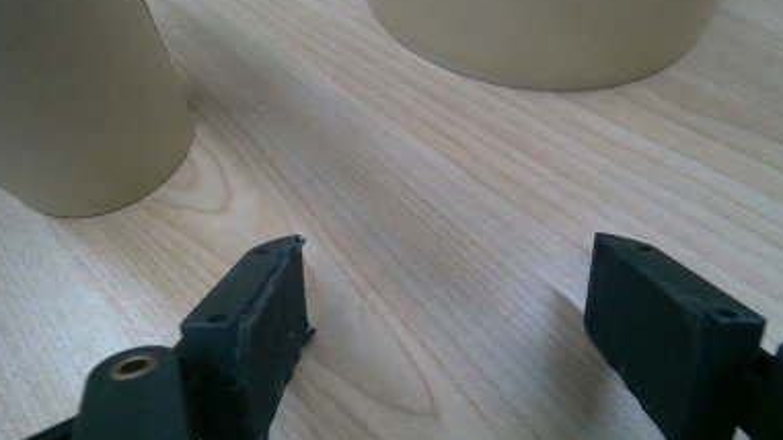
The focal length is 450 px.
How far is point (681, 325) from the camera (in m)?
0.066
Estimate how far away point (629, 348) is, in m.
0.079
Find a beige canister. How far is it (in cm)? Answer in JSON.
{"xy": [543, 38], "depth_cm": 12.9}
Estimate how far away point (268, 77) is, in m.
0.149
